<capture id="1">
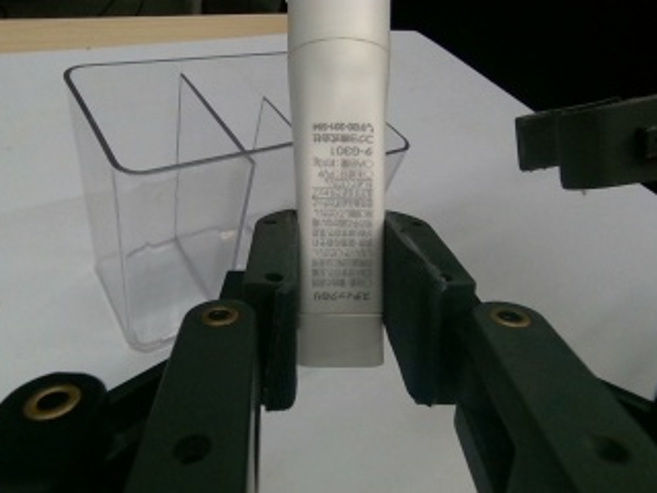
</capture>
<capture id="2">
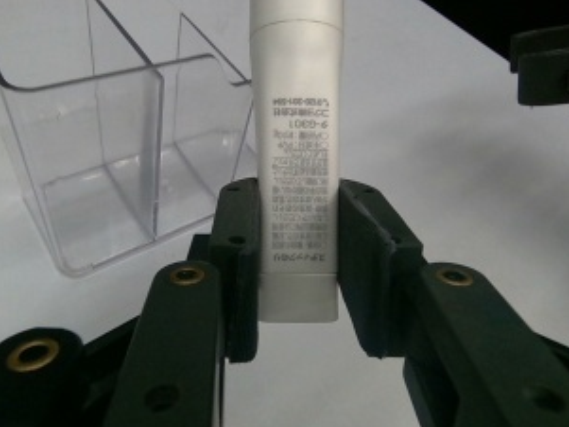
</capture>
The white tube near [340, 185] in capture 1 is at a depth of 9.2cm.
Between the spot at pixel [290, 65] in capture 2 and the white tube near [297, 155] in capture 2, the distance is 2.0cm.
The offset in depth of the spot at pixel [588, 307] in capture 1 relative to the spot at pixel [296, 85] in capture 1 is 20.7cm.
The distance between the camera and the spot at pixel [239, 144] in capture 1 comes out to 15.3cm.
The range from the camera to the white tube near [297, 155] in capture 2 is 9.1cm.
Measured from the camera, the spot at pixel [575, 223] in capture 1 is 36.6cm away.
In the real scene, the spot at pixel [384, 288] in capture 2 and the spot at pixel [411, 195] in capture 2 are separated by 20.8cm, point to point.
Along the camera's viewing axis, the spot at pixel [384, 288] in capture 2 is 7.6cm out.
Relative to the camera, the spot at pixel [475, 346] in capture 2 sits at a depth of 5.5cm.
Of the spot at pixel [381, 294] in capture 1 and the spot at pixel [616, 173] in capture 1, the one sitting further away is the spot at pixel [616, 173] in capture 1.
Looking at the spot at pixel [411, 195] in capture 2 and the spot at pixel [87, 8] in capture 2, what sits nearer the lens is the spot at pixel [87, 8] in capture 2.
